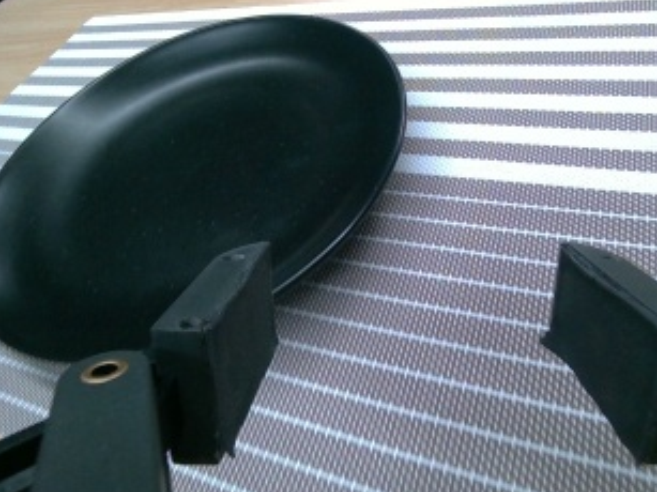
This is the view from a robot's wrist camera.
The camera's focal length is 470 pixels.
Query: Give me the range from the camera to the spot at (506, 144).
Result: 20.1 cm.
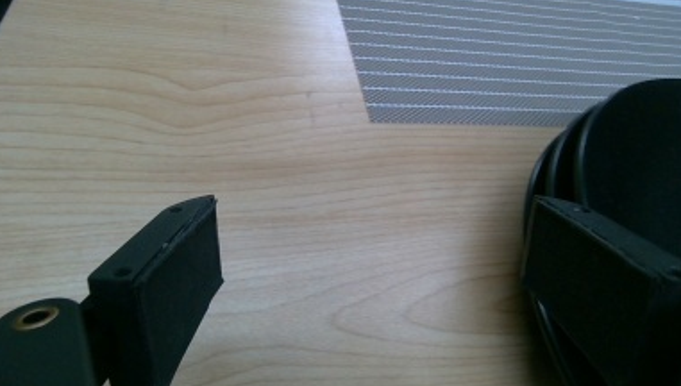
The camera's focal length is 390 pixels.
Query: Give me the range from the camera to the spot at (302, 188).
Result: 16.8 cm.
